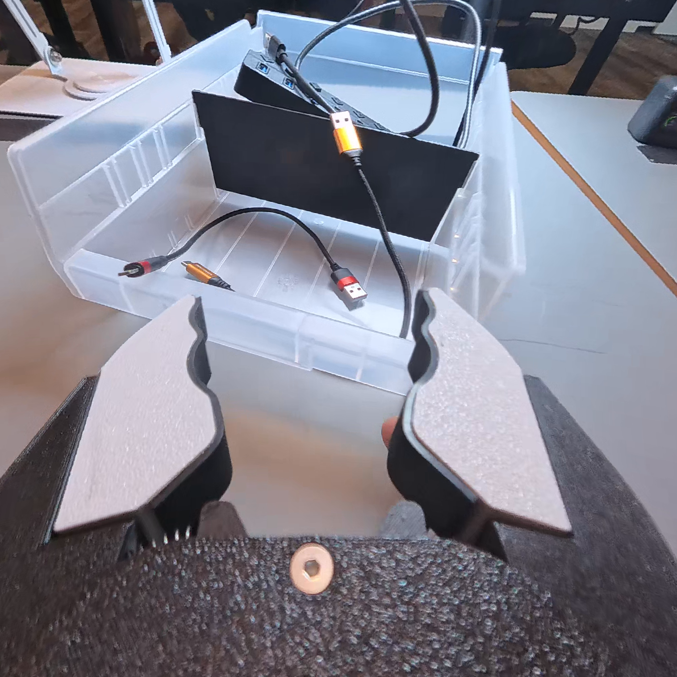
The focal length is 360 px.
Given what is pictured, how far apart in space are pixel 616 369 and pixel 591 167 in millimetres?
278

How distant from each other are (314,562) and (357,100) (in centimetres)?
38.3

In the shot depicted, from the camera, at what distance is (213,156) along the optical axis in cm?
26.5

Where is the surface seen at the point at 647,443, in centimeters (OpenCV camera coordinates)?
(16.5, 5.5, 21.3)

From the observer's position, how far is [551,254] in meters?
0.302

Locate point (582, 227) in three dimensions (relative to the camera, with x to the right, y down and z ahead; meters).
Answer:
(0.213, -0.101, 0.330)

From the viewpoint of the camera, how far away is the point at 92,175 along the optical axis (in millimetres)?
174

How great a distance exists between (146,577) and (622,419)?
0.251 m

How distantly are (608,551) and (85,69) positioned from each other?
63.1 cm

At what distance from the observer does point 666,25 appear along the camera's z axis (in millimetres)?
3804

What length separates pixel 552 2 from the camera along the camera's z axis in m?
1.322

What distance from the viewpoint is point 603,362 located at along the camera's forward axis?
243 millimetres

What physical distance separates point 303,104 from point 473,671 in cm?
32.1

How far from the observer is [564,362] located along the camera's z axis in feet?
0.784

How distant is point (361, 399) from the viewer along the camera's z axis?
0.674ft

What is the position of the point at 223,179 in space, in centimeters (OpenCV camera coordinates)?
(-9.6, -13.2, 28.0)

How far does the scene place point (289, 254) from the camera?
0.265 m
